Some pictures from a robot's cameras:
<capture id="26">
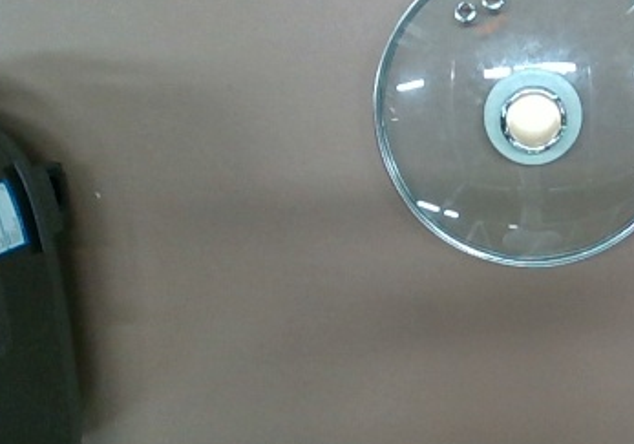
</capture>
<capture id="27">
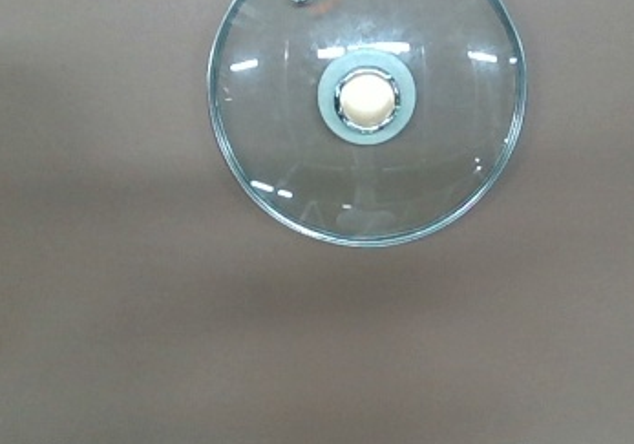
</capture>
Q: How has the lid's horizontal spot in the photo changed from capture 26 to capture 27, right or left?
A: Left.
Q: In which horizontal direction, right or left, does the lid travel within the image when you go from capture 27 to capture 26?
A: Right.
